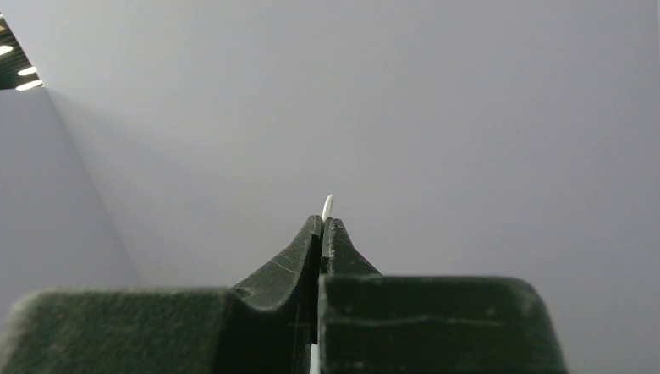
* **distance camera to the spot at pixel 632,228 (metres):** 0.62
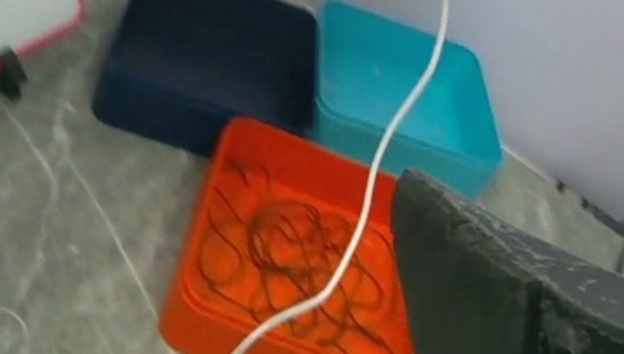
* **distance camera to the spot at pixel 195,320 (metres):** 0.48
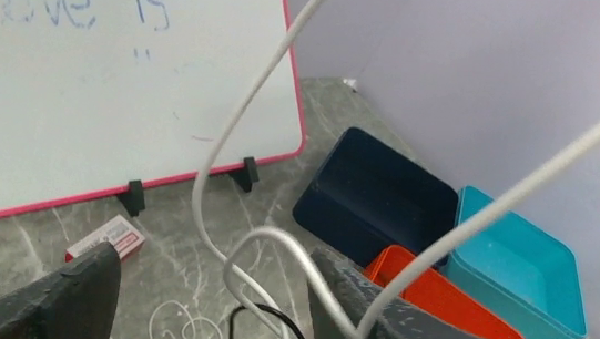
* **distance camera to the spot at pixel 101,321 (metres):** 0.12
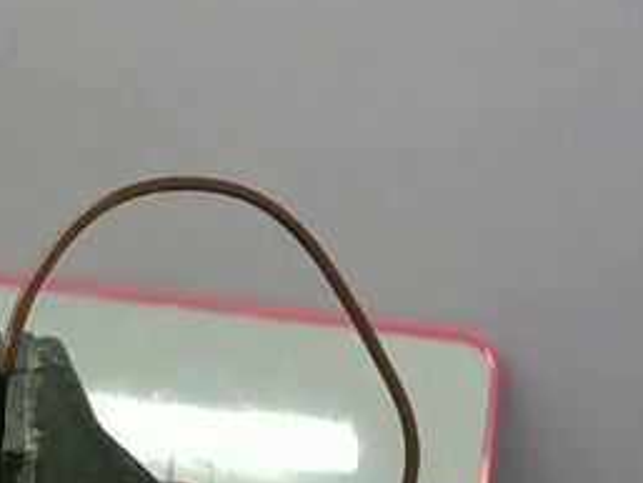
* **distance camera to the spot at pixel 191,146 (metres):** 0.71
